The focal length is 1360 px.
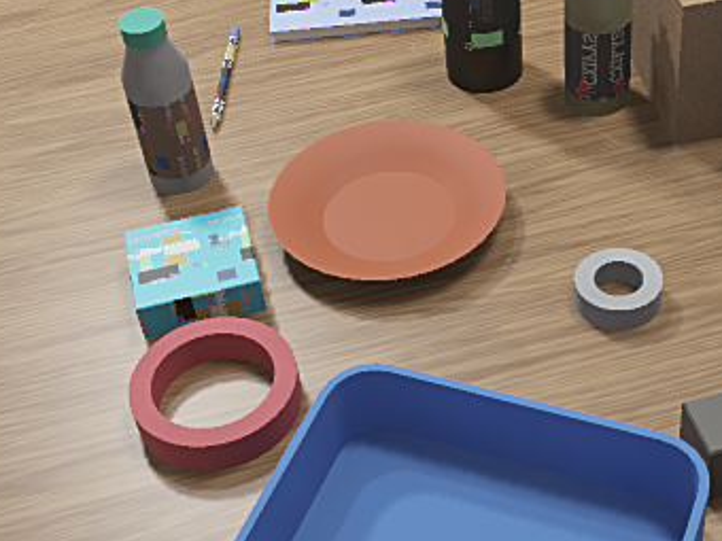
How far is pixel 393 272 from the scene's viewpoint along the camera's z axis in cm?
88.7

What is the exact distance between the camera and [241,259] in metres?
0.897

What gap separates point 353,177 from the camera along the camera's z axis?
98.0 cm

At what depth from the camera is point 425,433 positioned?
80.3 centimetres

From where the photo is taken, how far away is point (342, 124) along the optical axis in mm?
1034

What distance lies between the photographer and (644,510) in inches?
29.58

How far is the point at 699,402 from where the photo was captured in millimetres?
748

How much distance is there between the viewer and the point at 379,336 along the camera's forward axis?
87.3cm

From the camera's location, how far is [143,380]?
0.837 meters
